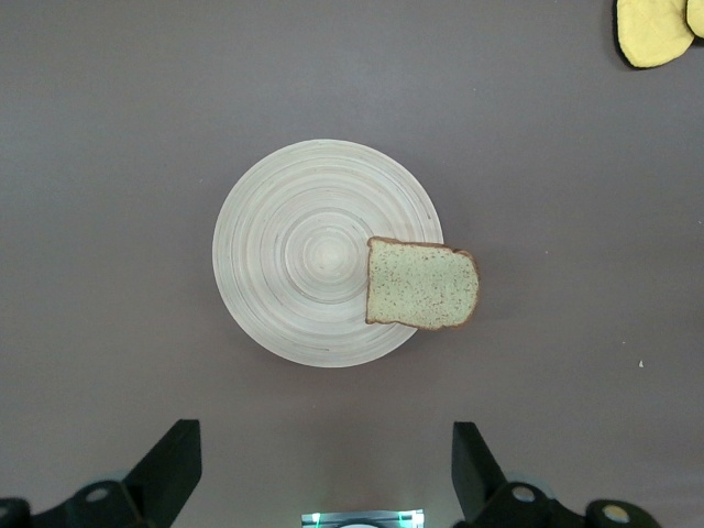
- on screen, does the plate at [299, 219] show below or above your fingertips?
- above
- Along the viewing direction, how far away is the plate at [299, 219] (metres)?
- 0.560 m
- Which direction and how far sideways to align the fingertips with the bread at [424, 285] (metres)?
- 0.095 m right
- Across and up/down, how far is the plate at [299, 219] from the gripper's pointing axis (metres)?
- 0.063 m left, 0.092 m up
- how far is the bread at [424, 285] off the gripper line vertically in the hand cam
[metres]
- 0.009 m up
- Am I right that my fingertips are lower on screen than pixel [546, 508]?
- no
